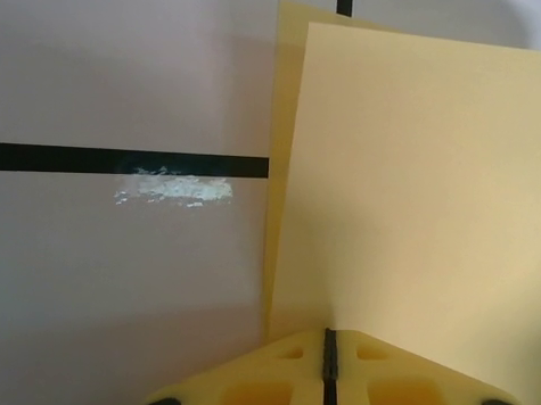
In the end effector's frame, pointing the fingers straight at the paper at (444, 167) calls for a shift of 1.0 inches right and 1.3 inches up.
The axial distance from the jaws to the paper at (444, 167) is 0.8 inches.
